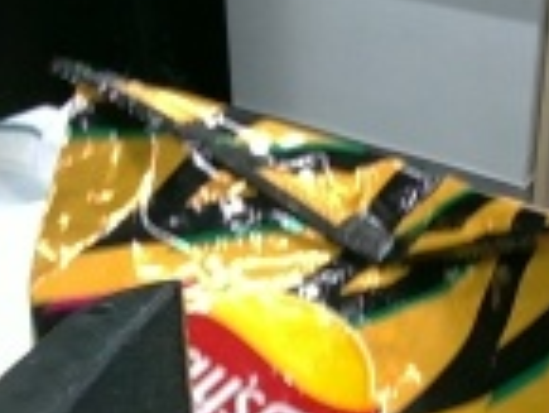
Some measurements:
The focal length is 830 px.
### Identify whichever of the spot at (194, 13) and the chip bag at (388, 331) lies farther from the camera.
The spot at (194, 13)

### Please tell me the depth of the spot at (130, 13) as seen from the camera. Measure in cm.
165.7 centimeters

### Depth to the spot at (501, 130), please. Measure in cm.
161.2 centimeters

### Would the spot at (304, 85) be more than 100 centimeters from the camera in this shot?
Yes

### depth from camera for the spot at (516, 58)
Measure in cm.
152.4 centimeters

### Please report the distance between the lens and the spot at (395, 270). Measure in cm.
17.3 centimeters

